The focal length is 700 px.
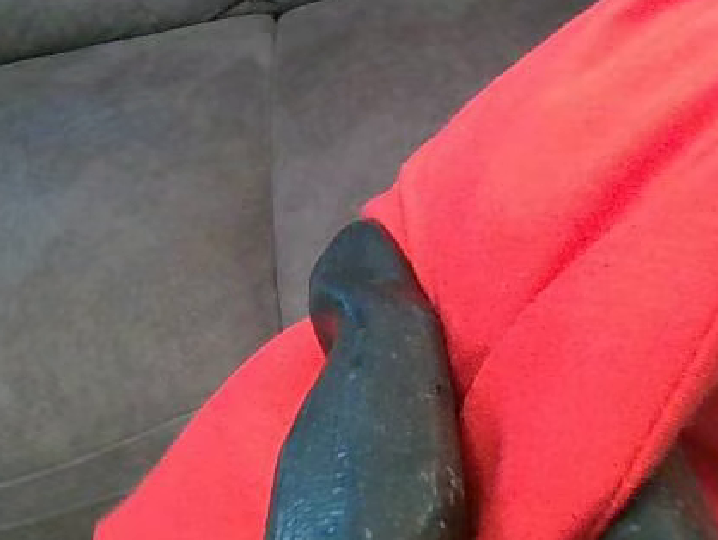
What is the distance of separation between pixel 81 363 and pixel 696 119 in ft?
1.551

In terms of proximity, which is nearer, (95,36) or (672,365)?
(672,365)

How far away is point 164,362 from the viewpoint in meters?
0.475

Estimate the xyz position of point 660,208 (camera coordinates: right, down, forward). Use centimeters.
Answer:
(2.7, -0.6, 6.1)

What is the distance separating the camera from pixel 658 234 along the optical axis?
0.060 m

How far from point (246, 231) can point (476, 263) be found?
17.95 inches

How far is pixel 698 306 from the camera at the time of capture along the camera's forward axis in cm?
5.5

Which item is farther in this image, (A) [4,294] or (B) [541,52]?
(A) [4,294]

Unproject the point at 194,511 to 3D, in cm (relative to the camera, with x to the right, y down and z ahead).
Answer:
(-2.4, 3.5, 10.5)

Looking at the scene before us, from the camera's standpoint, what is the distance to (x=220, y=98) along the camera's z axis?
629mm

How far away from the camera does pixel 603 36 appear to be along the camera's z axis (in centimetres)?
9.0

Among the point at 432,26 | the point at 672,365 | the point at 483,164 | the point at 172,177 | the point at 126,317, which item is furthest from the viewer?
the point at 432,26

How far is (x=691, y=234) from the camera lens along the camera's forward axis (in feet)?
0.190

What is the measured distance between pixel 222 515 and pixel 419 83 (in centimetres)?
51.3

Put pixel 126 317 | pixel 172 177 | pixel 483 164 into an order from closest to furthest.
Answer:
pixel 483 164, pixel 126 317, pixel 172 177

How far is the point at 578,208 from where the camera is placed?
6.7 cm

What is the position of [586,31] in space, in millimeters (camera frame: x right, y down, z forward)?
(31, -33, 92)

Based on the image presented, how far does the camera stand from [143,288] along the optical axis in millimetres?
497

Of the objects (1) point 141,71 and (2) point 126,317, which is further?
(1) point 141,71

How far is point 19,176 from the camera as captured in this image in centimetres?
58.3

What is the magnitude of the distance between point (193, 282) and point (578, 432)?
0.461 meters

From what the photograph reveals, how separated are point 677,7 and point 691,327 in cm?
5.4

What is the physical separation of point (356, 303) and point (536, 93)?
37mm
